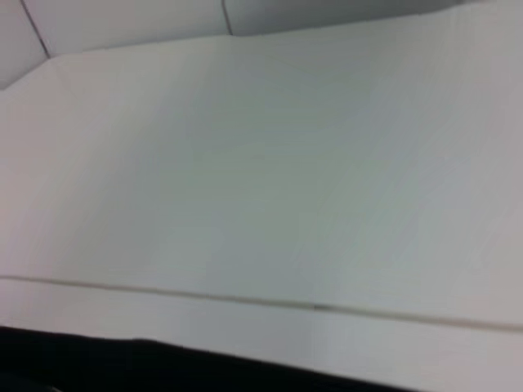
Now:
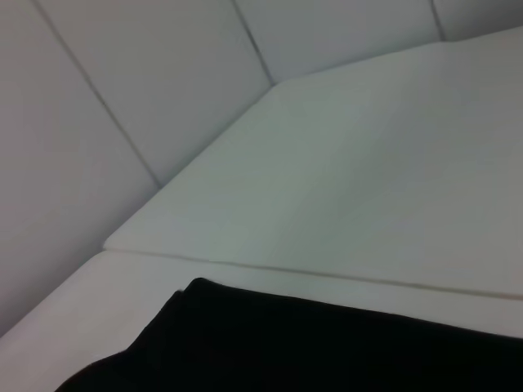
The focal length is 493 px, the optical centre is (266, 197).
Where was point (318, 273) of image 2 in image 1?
[70, 278]
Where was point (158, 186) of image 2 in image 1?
out of view
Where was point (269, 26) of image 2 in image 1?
out of view
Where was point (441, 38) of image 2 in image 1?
[228, 31]
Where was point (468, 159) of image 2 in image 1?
[243, 153]
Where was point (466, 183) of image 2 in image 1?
[239, 177]
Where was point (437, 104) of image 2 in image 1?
[220, 96]
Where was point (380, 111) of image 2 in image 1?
[163, 98]
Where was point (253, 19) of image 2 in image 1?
out of view
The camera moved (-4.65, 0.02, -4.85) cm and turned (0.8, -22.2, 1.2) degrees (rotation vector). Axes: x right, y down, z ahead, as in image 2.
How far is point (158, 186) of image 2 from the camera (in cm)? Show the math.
Same point in image 1: out of view, so can't triangulate
Depth by eye ≈ 96.7 cm
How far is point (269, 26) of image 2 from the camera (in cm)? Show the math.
Same point in image 1: out of view, so can't triangulate
Depth by eye ≈ 106.2 cm
